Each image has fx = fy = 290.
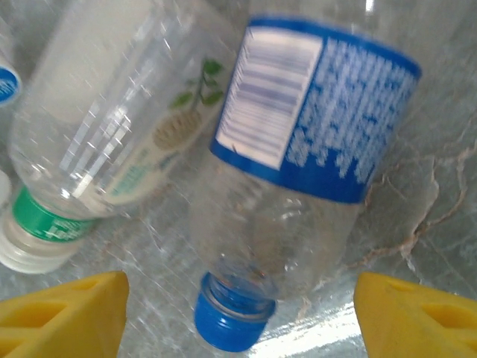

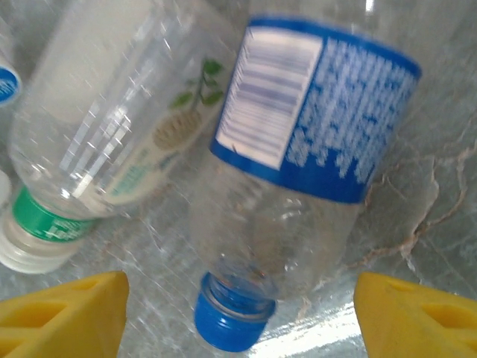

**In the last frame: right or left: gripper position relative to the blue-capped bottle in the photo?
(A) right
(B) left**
B

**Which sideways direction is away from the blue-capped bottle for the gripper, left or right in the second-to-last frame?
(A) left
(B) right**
A

